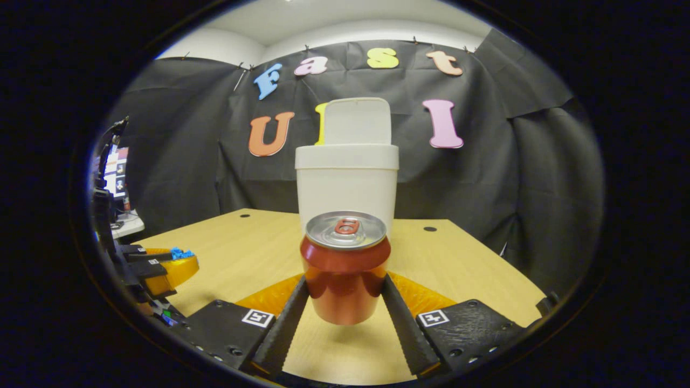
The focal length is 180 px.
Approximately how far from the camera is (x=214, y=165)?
2.835 ft

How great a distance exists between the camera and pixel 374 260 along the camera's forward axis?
9.9cm

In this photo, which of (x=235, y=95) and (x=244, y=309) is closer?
(x=244, y=309)

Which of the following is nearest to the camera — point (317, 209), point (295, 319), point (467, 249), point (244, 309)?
point (244, 309)

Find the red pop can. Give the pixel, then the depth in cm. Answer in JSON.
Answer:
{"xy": [346, 267], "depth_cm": 9.3}

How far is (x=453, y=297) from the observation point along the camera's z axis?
0.23m

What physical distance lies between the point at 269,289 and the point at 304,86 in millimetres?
1125

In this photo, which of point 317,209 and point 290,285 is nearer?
point 290,285

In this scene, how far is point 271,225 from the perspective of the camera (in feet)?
2.19

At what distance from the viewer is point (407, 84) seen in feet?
2.24

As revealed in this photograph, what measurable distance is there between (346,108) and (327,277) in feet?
1.61

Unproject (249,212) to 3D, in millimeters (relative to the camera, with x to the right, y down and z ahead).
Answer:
(-566, 84, 880)

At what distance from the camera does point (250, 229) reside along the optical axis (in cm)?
60.8

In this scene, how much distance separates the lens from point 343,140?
45.9 centimetres

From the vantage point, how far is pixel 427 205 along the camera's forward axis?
0.75 m

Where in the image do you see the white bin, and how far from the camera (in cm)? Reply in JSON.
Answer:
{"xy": [346, 183], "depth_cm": 29.8}

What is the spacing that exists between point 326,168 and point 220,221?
2.452 feet

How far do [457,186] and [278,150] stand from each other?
0.94 metres

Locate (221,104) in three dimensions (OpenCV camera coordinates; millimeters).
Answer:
(-916, -779, 802)
